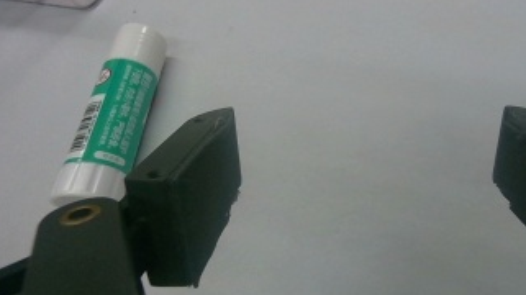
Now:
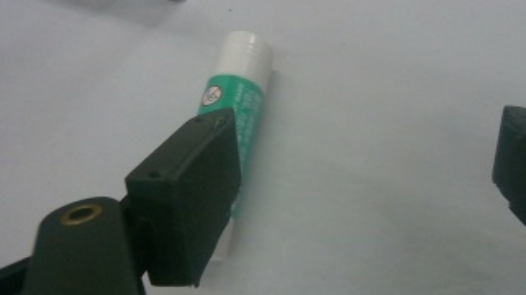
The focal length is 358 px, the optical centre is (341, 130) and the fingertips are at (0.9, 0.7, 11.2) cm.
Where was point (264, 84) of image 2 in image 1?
[156, 67]
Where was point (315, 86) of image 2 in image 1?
[205, 65]
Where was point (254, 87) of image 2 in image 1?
[142, 67]
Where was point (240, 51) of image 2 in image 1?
[132, 40]
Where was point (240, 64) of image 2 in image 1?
[131, 50]
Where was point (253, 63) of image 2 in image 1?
[143, 48]
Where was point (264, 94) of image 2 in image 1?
[157, 75]
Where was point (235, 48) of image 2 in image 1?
[127, 37]
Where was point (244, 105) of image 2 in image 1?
[133, 82]
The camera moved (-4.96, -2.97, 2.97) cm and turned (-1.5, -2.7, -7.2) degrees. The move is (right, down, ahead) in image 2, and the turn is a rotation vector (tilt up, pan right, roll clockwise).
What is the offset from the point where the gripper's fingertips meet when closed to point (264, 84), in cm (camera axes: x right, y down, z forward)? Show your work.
Same point in image 1: (156, 67)
Lens distortion: small
Without the rotation = (156, 67) rotated by (1.5, 2.7, 7.2) degrees = (186, 38)
Shift in x = 186 − 264 = -78 px
Pixels from centre = 186 − 341 = -155 px
Depth = (focal length × move right − pixels from centre × move ahead) / shift = (358 × (-4.96) − (-155) × 2.97) / (-78) = (-1775.68 − (-460.35)) / (-78) = -1315.33 / (-78) = 16.9 cm
Right of the camera = (x − centre x) × depth / focal length = (264 − 341) × 16.9 / 358 = -3.6 cm
Down from the camera = (y − centre y) × depth / focal length = (84 − 130) × 16.9 / 358 = -2.2 cm
Offset = (right, down, depth) − fingertips = (-3.6, -2.2, 16.9) − (0.9, 0.7, 11.2) = (-4.5, -2.9, 5.7) cm
Between the fingers? no
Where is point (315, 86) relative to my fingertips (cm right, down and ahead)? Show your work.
Same point in image 1: (205, 65)
Lens distortion: small
Without the rotation = (205, 65) rotated by (1.5, 2.7, 7.2) degrees = (233, 41)
Shift in x = 233 − 315 = -82 px
Pixels from centre = 233 − 341 = -108 px
Depth = (focal length × move right − pixels from centre × move ahead) / shift = (358 × (-4.96) − (-108) × 2.97) / (-82) = (-1775.68 − (-320.76)) / (-82) = -1454.92 / (-82) = 17.7 cm
Right of the camera = (x − centre x) × depth / focal length = (315 − 341) × 17.7 / 358 = -1.3 cm
Down from the camera = (y − centre y) × depth / focal length = (86 − 130) × 17.7 / 358 = -2.2 cm
Offset = (right, down, depth) − fingertips = (-1.3, -2.2, 17.7) − (0.9, 0.7, 11.2) = (-2.2, -2.9, 6.5) cm
Between the fingers? no
